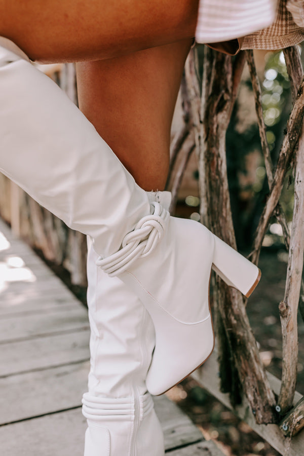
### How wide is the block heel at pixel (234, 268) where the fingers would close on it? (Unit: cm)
4.7 cm

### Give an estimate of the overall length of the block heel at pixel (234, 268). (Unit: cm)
9.8 cm

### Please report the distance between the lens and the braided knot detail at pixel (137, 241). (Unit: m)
0.814 m

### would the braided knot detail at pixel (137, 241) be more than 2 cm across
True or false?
true

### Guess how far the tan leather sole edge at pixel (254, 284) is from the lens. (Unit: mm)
914 mm

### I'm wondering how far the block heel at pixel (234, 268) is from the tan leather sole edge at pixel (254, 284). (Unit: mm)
39 mm

